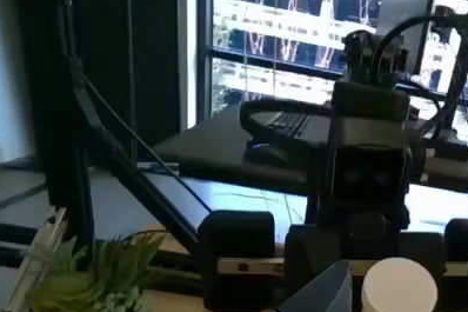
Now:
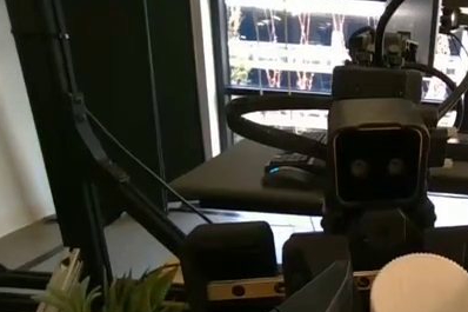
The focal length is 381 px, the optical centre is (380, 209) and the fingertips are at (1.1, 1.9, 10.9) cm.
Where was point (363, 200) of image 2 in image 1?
[352, 200]
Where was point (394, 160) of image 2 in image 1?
[381, 172]
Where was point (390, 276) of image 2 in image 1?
[376, 277]
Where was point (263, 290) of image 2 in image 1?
[264, 268]
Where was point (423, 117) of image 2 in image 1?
[409, 141]
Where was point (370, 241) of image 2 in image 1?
[355, 235]
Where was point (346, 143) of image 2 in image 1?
[343, 156]
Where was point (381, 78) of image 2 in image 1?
[376, 98]
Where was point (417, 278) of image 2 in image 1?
[396, 278]
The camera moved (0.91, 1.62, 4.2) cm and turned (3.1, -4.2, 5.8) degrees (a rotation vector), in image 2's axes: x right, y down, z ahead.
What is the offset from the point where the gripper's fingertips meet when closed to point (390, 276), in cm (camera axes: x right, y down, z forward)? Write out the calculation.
Match in image 1: (376, 277)
Lens distortion: small
With the camera's turn undone = (376, 277) rotated by (-3.1, 4.2, -5.8) degrees = (412, 297)
Shift in x = 412 - 390 = 22 px
Pixels from centre = 412 - 380 = 32 px
Depth = (focal length × move right - pixels from centre × move ahead) / shift = (381 × 0.91 - 32 × 4.2) / 22 = (346.71 - 134.4) / 22 = 212.31 / 22 = 9.7 cm
Right of the camera = (x - centre x) × depth / focal length = (390 - 380) × 9.7 / 381 = 0.3 cm
Down from the camera = (y - centre y) × depth / focal length = (276 - 209) × 9.7 / 381 = 1.7 cm
From the fingertips = (right, down, depth) - fingertips = (0.3, 1.7, 9.7) - (1.1, 1.9, 10.9) = (-0.8, -0.2, -1.2) cm
If I closed now, would that point be between the fingertips? yes
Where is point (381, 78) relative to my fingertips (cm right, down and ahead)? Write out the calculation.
Match in image 1: (376, 98)
Lens distortion: small
With the camera's turn undone = (376, 98) rotated by (-3.1, 4.2, -5.8) degrees = (394, 119)
Shift in y = 119 - 78 = 41 px
Pixels from centre = 119 - 209 = -90 px
Depth = (focal length × move down - pixels from centre × move ahead) / shift = (381 × 1.62 - (-90) × 4.2) / 41 = (617.22 - (-378)) / 41 = 995.22 / 41 = 24.3 cm
Right of the camera = (x - centre x) × depth / focal length = (381 - 380) × 24.3 / 381 = 0.1 cm
Down from the camera = (y - centre y) × depth / focal length = (78 - 209) × 24.3 / 381 = -8.4 cm
From the fingertips = (right, down, depth) - fingertips = (0.1, -8.4, 24.3) - (1.1, 1.9, 10.9) = (-1.0, -10.3, 13.4) cm
If I closed now, would that point be between the fingertips? no
